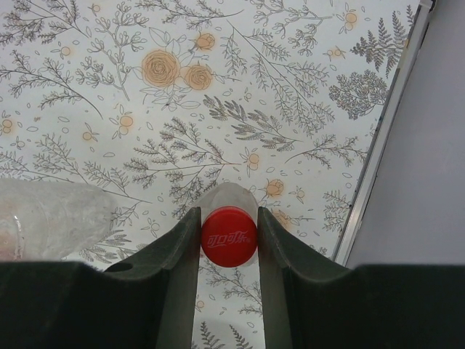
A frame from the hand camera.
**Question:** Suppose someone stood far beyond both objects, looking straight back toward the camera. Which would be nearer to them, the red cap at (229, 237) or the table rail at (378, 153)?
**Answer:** the table rail

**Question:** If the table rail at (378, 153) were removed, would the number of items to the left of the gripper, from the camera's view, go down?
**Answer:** no

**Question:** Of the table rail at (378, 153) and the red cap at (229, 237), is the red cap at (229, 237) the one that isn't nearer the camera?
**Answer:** no

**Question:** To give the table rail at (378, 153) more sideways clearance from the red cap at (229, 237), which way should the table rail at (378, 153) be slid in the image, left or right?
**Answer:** right

